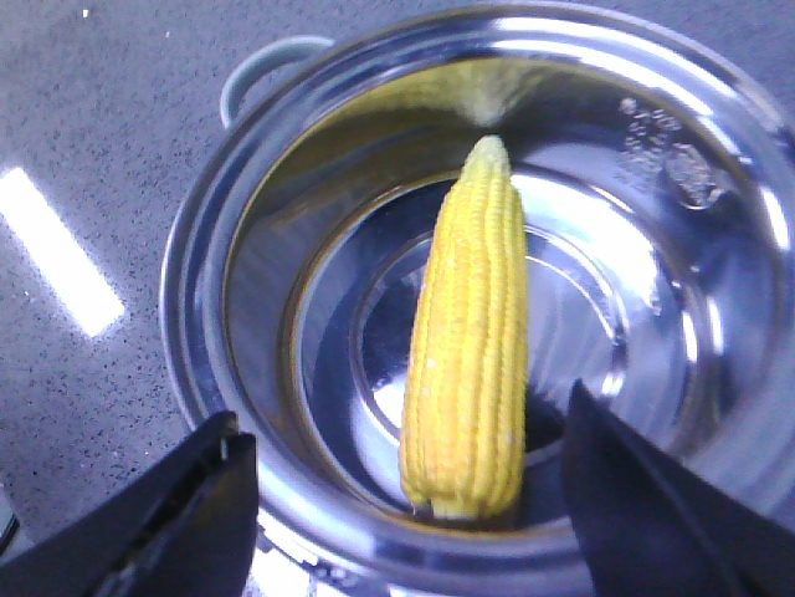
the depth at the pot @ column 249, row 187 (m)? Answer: approx. 0.258 m
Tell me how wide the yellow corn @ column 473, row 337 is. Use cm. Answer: approx. 4.6 cm
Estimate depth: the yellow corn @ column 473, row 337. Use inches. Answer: approx. 9.2 in
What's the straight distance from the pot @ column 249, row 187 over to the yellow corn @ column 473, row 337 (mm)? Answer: approx. 113 mm
